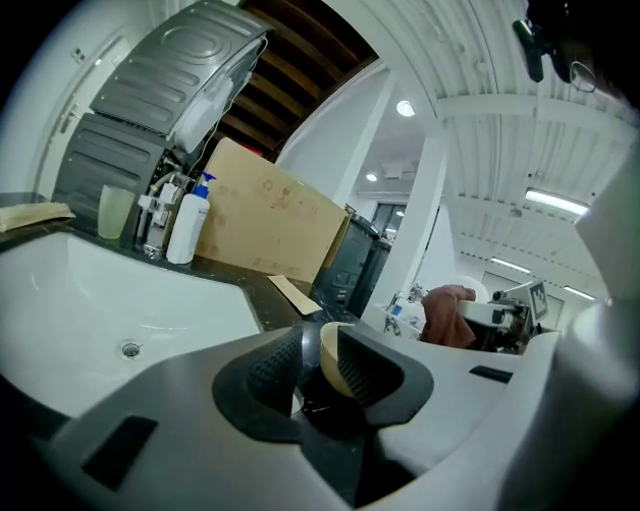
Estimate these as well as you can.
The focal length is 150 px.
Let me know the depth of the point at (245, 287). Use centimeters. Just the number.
32.0

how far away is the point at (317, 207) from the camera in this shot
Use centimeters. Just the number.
54.5

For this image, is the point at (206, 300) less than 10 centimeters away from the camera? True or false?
False.

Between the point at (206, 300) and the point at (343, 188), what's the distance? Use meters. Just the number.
0.845

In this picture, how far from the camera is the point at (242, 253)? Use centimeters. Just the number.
45.2

